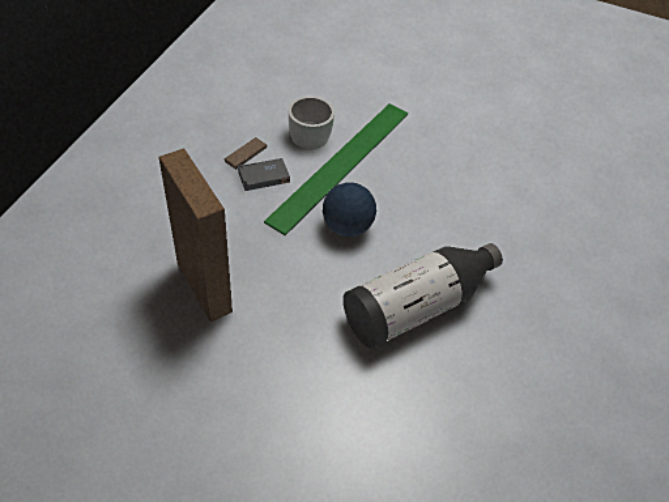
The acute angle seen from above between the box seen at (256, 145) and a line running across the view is 50°.
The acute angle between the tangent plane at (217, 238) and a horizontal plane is 90°.
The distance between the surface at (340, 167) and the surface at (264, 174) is 104 millimetres.
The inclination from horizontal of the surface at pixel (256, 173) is 0°.
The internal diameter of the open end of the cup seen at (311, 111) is 55 millimetres.
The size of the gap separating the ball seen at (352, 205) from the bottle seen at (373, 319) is 73 millimetres.
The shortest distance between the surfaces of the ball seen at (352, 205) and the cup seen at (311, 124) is 108 millimetres.
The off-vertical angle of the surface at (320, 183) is 90°.
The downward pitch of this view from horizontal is 52°.
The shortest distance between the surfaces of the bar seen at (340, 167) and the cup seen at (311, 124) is 23 millimetres.
